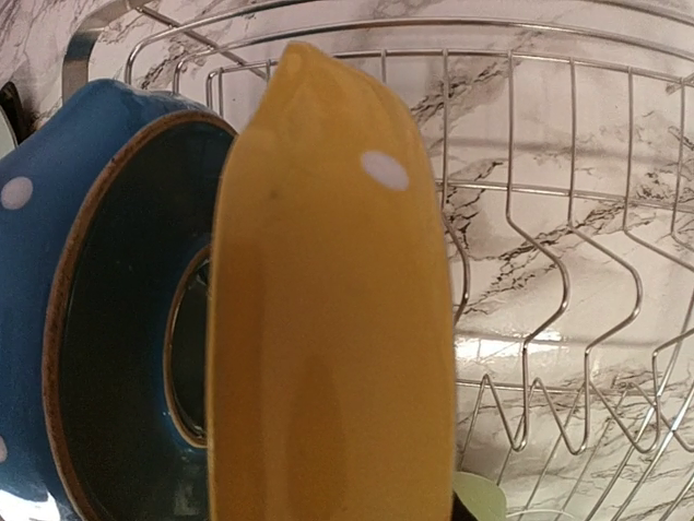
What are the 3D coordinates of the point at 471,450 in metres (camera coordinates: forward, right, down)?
(0.242, 0.092, 0.139)

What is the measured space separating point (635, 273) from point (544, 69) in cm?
12.4

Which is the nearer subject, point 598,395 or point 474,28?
point 474,28

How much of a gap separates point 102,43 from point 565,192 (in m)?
0.35

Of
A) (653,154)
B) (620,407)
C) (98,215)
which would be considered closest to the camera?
(98,215)

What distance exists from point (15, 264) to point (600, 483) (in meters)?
0.36

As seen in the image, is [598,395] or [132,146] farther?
[598,395]

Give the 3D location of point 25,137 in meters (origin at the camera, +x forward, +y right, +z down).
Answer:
(0.272, -0.328, -0.126)

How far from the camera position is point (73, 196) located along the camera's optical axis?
0.06 meters

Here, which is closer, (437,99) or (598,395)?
(437,99)

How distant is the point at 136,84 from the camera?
0.762 ft

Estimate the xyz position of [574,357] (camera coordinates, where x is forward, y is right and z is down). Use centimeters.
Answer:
(19.9, 14.1, 6.0)

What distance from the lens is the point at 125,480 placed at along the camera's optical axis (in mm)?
73

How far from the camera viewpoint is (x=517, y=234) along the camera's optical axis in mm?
190

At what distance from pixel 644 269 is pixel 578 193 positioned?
63mm

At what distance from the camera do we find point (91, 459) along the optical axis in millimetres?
62

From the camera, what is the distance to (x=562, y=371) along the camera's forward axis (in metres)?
0.20

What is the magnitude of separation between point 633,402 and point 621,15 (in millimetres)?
238

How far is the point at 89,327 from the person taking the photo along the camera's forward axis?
0.07m

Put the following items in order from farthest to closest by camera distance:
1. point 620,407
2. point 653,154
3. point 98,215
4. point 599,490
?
point 599,490 → point 620,407 → point 653,154 → point 98,215

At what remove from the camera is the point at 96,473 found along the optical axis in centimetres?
6.3

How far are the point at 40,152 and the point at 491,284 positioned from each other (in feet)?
0.68

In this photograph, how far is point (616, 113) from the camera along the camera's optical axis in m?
0.15
